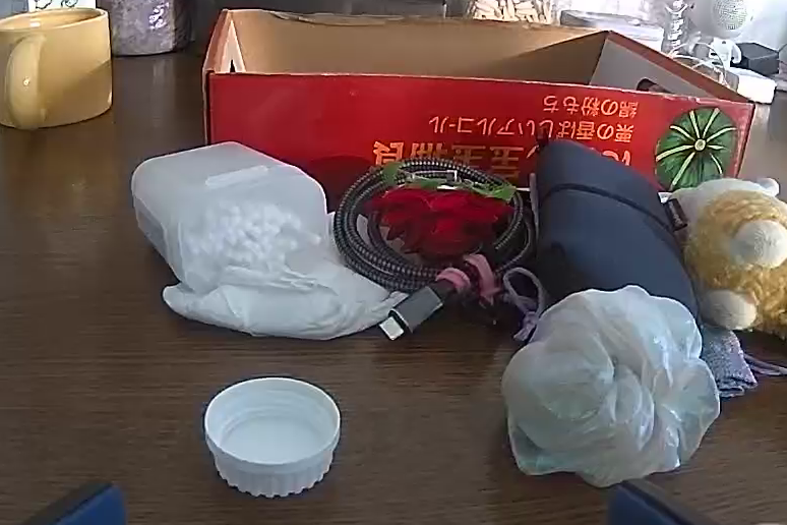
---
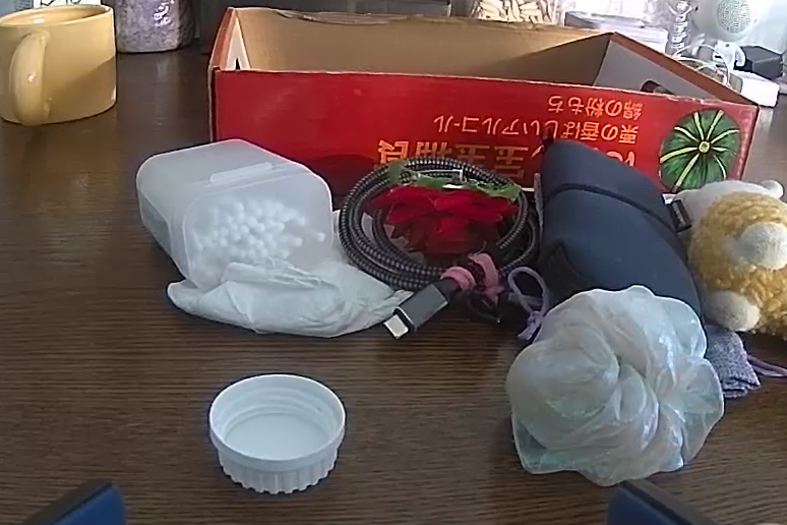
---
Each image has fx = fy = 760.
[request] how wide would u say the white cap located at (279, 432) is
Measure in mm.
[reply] 41
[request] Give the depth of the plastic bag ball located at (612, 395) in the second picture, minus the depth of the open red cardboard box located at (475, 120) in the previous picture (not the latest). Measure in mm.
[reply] -192
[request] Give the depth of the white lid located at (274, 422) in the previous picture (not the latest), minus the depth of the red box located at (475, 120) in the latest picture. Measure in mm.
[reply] -172
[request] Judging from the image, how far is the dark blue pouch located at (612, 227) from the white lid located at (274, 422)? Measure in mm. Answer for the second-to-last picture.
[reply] 164
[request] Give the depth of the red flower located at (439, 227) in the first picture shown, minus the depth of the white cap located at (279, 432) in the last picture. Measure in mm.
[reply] 93
